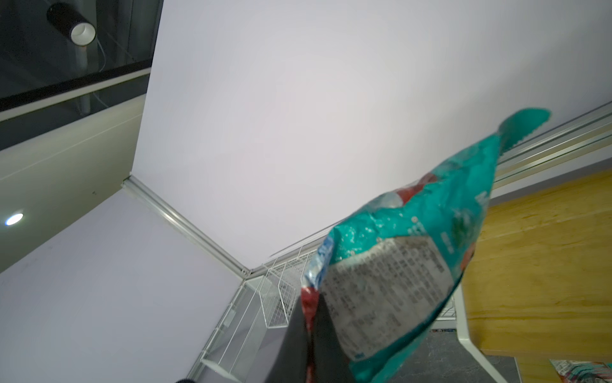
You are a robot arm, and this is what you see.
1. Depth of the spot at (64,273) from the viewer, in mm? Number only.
593
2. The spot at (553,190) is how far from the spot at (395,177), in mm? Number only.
210
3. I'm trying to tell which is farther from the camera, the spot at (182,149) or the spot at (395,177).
spot at (182,149)
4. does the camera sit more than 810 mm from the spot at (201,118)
no
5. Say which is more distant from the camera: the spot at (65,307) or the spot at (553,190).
spot at (65,307)
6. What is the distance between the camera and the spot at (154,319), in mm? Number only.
666
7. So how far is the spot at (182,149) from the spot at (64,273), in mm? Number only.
458
